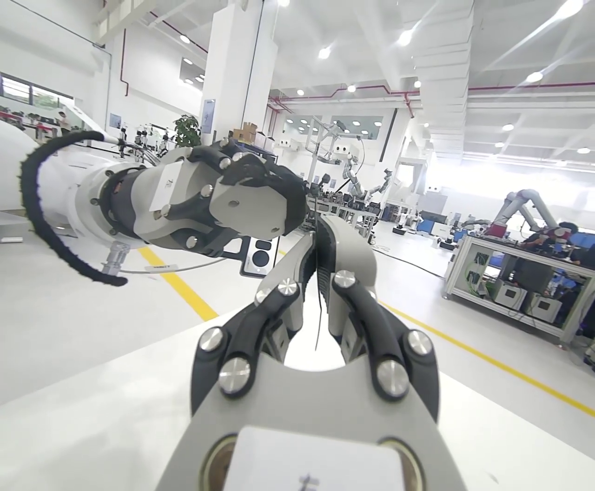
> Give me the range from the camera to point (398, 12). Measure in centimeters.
375.8
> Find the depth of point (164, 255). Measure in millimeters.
2084
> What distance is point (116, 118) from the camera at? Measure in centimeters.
565.5
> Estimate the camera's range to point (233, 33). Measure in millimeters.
4077
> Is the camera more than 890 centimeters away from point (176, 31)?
no
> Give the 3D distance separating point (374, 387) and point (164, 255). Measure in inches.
100.4
